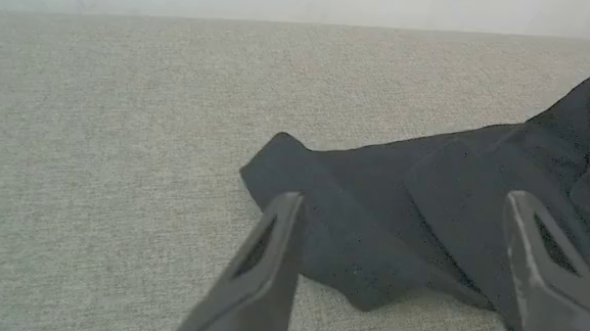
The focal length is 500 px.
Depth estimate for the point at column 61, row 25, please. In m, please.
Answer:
0.394
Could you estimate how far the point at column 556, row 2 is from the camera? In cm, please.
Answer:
58.3
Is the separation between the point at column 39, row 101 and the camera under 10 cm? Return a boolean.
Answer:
False
